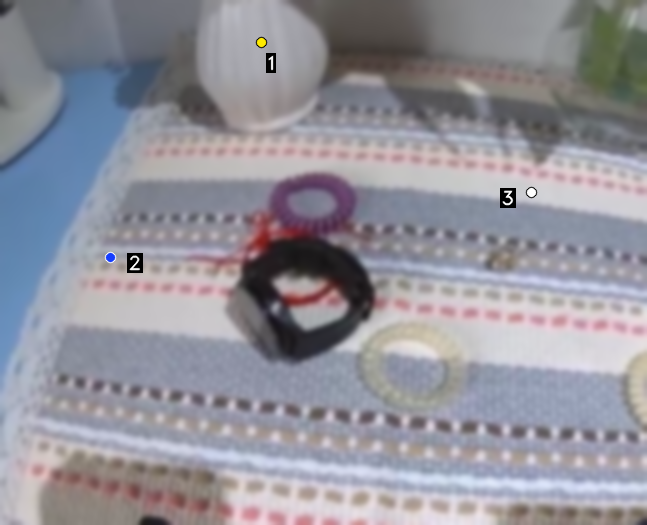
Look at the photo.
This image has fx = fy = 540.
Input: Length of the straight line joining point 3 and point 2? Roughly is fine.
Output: around 29 cm
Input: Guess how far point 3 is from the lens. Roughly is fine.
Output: around 35 cm
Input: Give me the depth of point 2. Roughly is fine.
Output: around 35 cm
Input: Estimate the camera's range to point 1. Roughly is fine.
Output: around 34 cm
